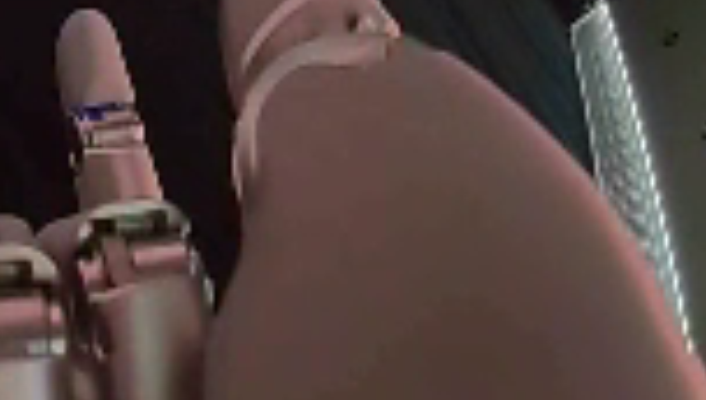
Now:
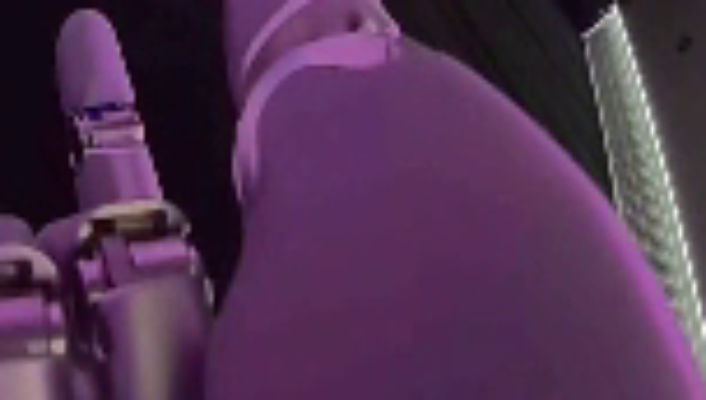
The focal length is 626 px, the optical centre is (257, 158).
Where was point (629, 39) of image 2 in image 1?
[615, 32]
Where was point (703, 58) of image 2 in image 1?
[689, 53]
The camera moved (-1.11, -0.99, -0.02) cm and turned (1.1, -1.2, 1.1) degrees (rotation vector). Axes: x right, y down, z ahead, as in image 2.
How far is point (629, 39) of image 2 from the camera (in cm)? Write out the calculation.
In image 1: (615, 32)
Lens distortion: too large to triangulate
Depth by eye ≈ 215.0 cm
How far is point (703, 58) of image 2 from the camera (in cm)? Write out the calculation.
In image 1: (689, 53)
Lens distortion: too large to triangulate
Depth by eye ≈ 177.1 cm
